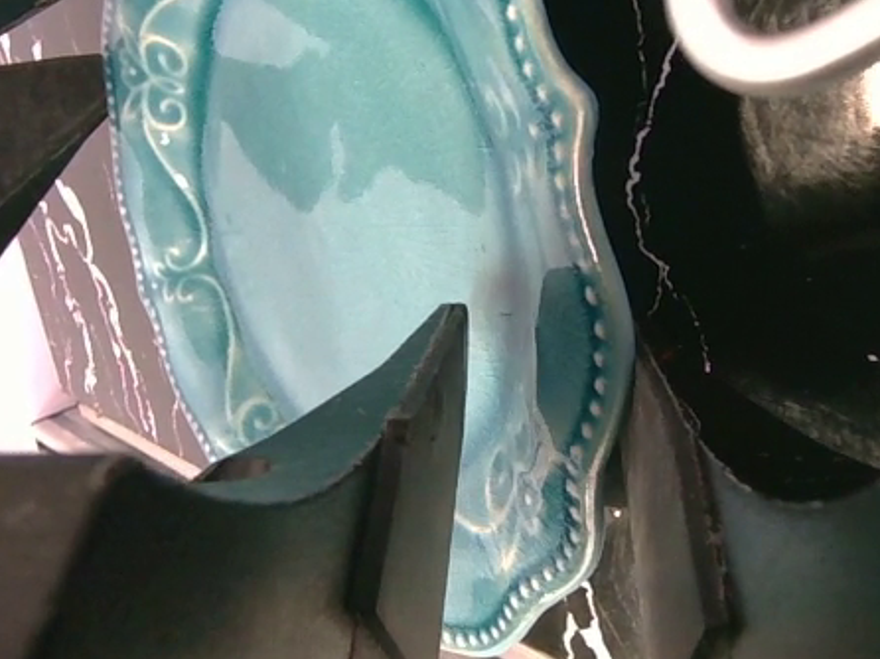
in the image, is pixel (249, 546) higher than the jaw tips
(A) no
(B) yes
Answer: A
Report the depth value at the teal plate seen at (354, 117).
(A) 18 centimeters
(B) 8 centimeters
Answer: A
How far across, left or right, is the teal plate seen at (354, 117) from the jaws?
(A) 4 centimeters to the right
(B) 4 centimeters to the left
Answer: B
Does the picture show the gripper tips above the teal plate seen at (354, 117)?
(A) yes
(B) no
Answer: B
